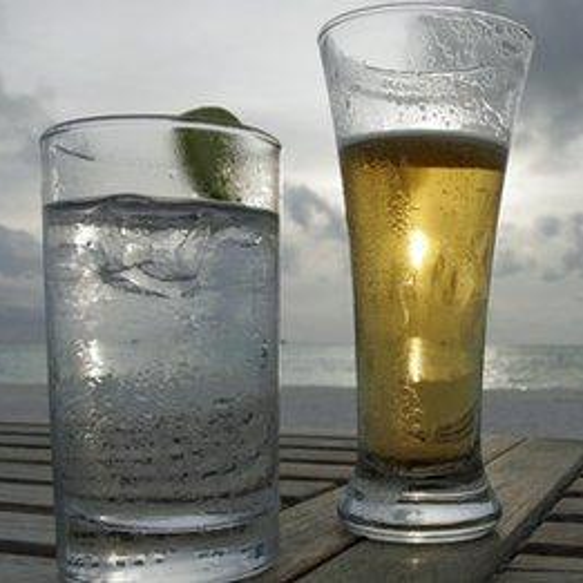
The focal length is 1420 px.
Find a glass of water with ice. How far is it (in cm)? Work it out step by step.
Position in the image: (161, 345)
Endpoints: (157, 117), (170, 577)
Span in the image = √((170 − 157)² + (577 − 117)²) = 460 px
Actual span ≈ 14.4 cm
Depth = focal length × actual span / span in the image = 1420 × 14.4 / 460 = 44.5 cm
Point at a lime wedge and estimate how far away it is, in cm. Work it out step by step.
Position in the image: (211, 155)
Endpoints: (202, 108), (217, 199)
Span in the image = √((217 − 202)² + (199 − 108)²) = 92 px
Actual span ≈ 2.9 cm
Depth = focal length × actual span / span in the image = 1420 × 2.9 / 92 = 44.8 cm
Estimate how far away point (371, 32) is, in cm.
51.8
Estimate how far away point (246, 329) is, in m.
0.46
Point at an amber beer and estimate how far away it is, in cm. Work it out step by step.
Position in the image: (421, 289)
Endpoints: (416, 467), (425, 132)
Span in the image = √((425 − 416)² + (467 − 132)²) = 335 px
Actual span ≈ 12.1 cm
Depth = focal length × actual span / span in the image = 1420 × 12.1 / 335 = 51.3 cm
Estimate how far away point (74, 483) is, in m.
0.44
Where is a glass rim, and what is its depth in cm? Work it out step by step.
Position in the image: (155, 119)
Endpoints: (45, 128), (278, 139)
Span in the image = √((278 − 45)² + (139 − 128)²) = 233 px
Actual span ≈ 7.3 cm
Depth = focal length × actual span / span in the image = 1420 × 7.3 / 233 = 44.5 cm
